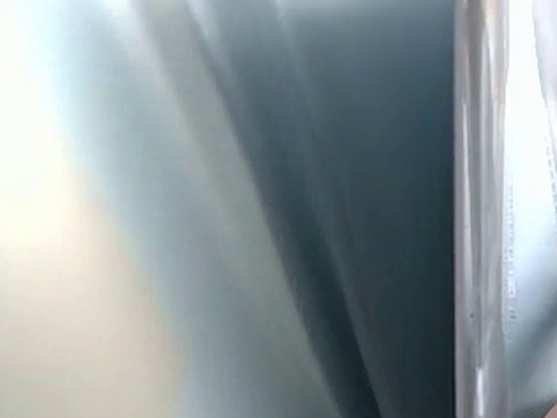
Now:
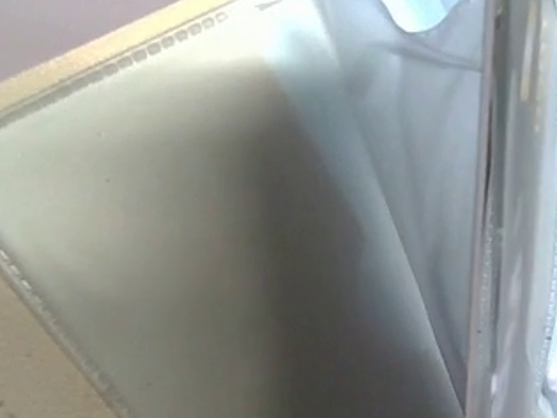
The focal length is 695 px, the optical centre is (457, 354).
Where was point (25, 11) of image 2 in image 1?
out of view
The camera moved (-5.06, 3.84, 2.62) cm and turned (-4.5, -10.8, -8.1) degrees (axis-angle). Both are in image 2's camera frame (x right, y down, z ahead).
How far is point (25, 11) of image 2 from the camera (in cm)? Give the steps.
Same point in image 1: out of view, so can't triangulate
Depth by eye ≈ 52.3 cm
